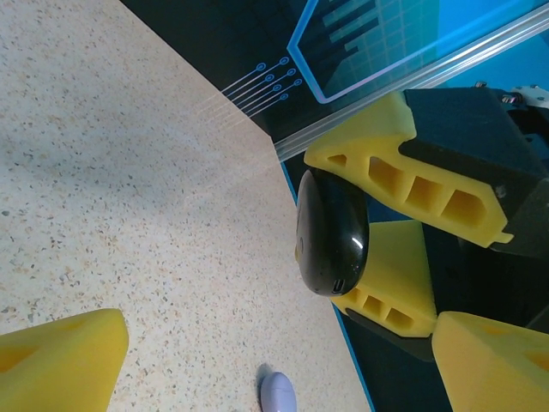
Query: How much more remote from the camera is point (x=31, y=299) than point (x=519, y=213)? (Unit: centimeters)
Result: 8.6cm behind.
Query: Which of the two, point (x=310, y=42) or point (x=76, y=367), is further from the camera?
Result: Point (x=310, y=42), I'd say.
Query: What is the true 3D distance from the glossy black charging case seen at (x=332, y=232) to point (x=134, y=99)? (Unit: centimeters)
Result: About 30.5cm.
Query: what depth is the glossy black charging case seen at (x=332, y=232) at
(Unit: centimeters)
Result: I'd say 10.3cm.
